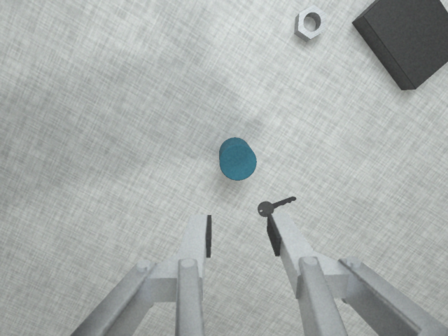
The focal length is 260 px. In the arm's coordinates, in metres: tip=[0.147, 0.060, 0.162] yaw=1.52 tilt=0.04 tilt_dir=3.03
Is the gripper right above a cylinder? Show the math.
Cylinder: at (236, 159)
Spot straight below the gripper: (229, 167)
Offset right in the picture ≈ 0.008 m
Offset up in the picture ≈ 0.008 m
Picture right, in the arm's axes = (cos(yaw), sin(yaw)) = (cos(1.52), sin(1.52)) = (0.051, 0.999)
Picture up, in the arm's axes = (-sin(yaw), cos(yaw)) = (-0.999, 0.051)
Move = offset right × picture right + offset up × picture up = 0.008 × (0.051, 0.999) + 0.008 × (-0.999, 0.051) = (-0.008, 0.008) m
Target = tip + move = (0.147, 0.060) + (-0.008, 0.008) = (0.139, 0.068) m
Length of the move = √((-0.008)² + 0.008²) = 0.011 m
Lined up (within 0.02 m)? 0.011 < 0.02, so yes
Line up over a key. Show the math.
Key: at (271, 206)
Spot straight below the gripper: (229, 167)
Offset right in the picture ≈ 0.051 m
Offset up in the picture ≈ -0.058 m
Picture right, in the arm's axes = (cos(yaw), sin(yaw)) = (cos(1.52), sin(1.52)) = (0.051, 0.999)
Picture up, in the arm's axes = (-sin(yaw), cos(yaw)) = (-0.999, 0.051)
Move = offset right × picture right + offset up × picture up = 0.051 × (0.051, 0.999) + (-0.058) × (-0.999, 0.051) = (0.061, 0.048) m
Target = tip + move = (0.147, 0.060) + (0.061, 0.048) = (0.208, 0.108) m
Length of the move = √(0.061² + 0.048²) = 0.078 m
Lined up before moving (within 0.02 m)? 0.078 ≥ 0.02, so no
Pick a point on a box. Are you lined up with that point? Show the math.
Box: at (407, 38)
Spot straight below the gripper: (229, 167)
Offset right in the picture ≈ 0.168 m
Offset up in the picture ≈ 0.117 m
Picture right, in the arm's axes = (cos(yaw), sin(yaw)) = (cos(1.52), sin(1.52)) = (0.051, 0.999)
Picture up, in the arm's axes = (-sin(yaw), cos(yaw)) = (-0.999, 0.051)
Move = offset right × picture right + offset up × picture up = 0.168 × (0.051, 0.999) + 0.117 × (-0.999, 0.051) = (-0.108, 0.174) m
Target = tip + move = (0.147, 0.060) + (-0.108, 0.174) = (0.039, 0.234) m
Length of the move = √((-0.108)² + 0.174²) = 0.205 m
Lined up (within 0.02 m)? 0.205 ≥ 0.02, so no
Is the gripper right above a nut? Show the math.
Nut: at (318, 19)
Spot straight below the gripper: (229, 167)
Offset right in the picture ≈ 0.088 m
Offset up in the picture ≈ 0.136 m
Picture right, in the arm's axes = (cos(yaw), sin(yaw)) = (cos(1.52), sin(1.52)) = (0.051, 0.999)
Picture up, in the arm's axes = (-sin(yaw), cos(yaw)) = (-0.999, 0.051)
Move = offset right × picture right + offset up × picture up = 0.088 × (0.051, 0.999) + 0.136 × (-0.999, 0.051) = (-0.131, 0.095) m
Target = tip + move = (0.147, 0.060) + (-0.131, 0.095) = (0.016, 0.155) m
Length of the move = √((-0.131)² + 0.095²) = 0.162 m
Lined up (within 0.02 m)? 0.162 ≥ 0.02, so no
